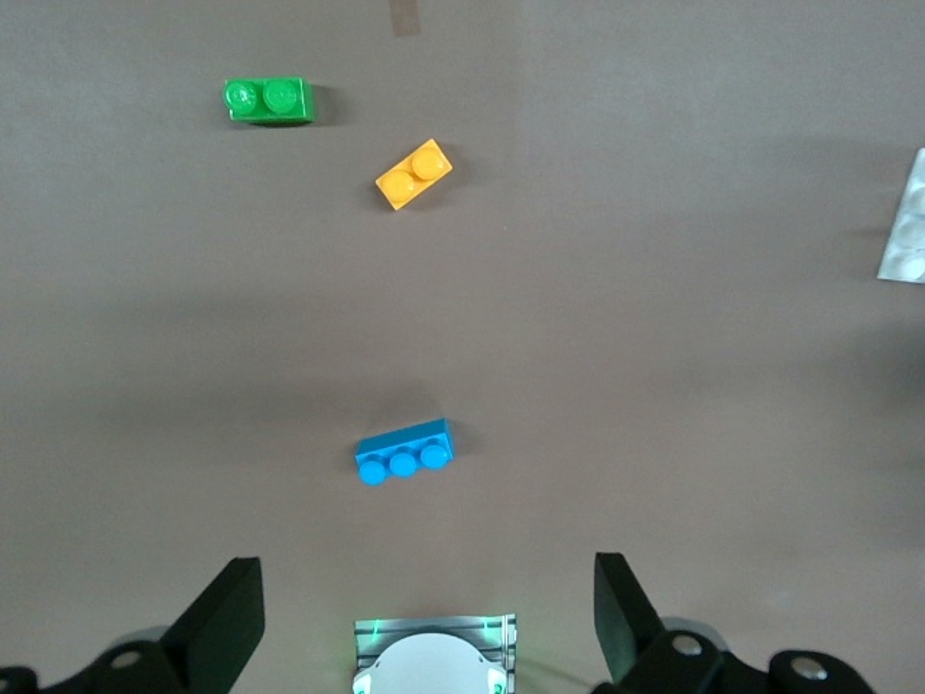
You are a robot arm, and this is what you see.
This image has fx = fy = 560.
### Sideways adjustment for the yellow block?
left 25 millimeters

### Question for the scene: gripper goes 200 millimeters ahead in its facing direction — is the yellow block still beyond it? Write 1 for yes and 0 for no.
1

